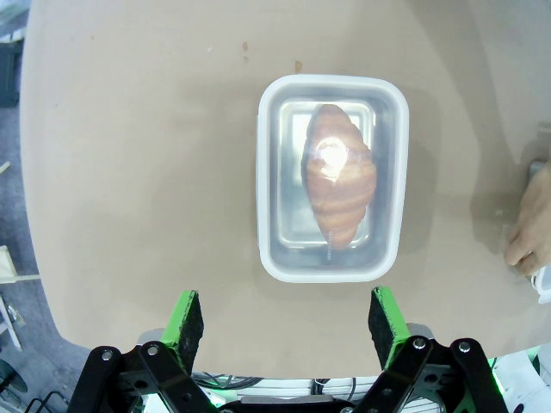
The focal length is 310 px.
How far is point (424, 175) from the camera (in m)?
0.32
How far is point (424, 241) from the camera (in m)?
0.34
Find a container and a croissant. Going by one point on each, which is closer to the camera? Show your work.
Container: at (297, 254), depth ~ 35.1 cm
Croissant: at (339, 172), depth ~ 28.1 cm
Comparison: 28.1 < 35.1
Closer: croissant
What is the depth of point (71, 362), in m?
1.51
